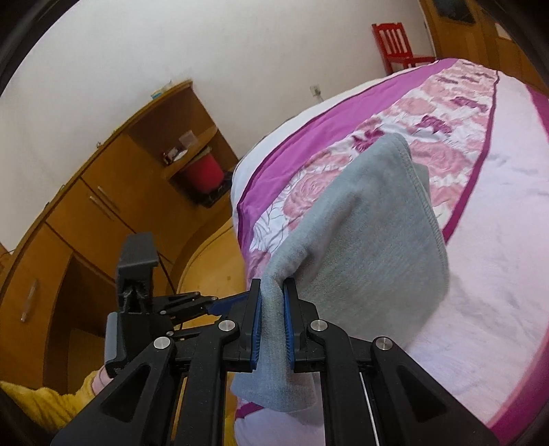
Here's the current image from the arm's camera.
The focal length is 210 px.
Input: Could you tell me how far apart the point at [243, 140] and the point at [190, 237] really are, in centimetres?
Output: Straight line: 77.1 centimeters.
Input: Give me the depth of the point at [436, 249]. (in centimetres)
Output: 12.7 centimeters or so.
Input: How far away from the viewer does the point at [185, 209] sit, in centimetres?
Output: Estimated at 112.4 centimeters.
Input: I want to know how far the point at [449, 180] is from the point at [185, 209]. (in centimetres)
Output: roughly 117.9 centimeters
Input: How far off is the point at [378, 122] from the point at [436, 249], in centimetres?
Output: ~34.1 centimeters
